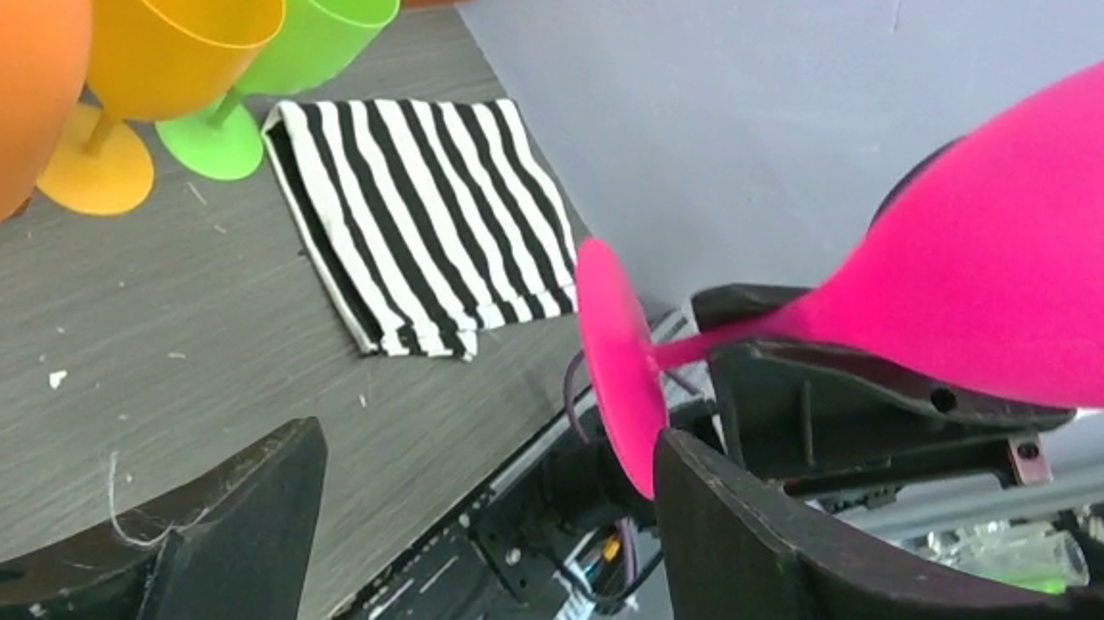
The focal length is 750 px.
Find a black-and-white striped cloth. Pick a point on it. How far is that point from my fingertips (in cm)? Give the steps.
Where the fingertips would meet: at (486, 444), depth: about 14.9 cm
Black-and-white striped cloth: at (427, 210), depth: about 60.4 cm
Ahead = object depth - fingertip depth = 60.4 - 14.9 = 45.5 cm
Right of the fingertips: about -5.4 cm
Down from the fingertips: about -13.6 cm
Total distance = sqrt(ahead^2 + right^2 + down^2) = sqrt(45.5^2 + (-5.4)^2 + (-13.6)^2) = 47.8 cm
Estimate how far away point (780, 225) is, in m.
0.73
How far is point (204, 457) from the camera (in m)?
0.42
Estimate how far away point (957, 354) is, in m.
0.17
